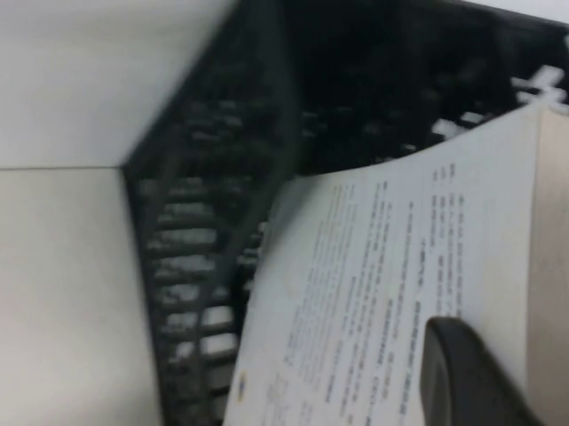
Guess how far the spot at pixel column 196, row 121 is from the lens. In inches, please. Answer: 13.2 inches.
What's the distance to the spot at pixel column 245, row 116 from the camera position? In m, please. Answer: 0.286 metres.
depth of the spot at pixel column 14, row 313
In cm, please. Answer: 39.9 centimetres.
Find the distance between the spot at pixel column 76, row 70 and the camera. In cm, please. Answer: 31.5 centimetres.
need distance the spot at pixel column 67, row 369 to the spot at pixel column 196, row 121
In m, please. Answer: 0.217 metres.
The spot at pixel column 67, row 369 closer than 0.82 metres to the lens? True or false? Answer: True.
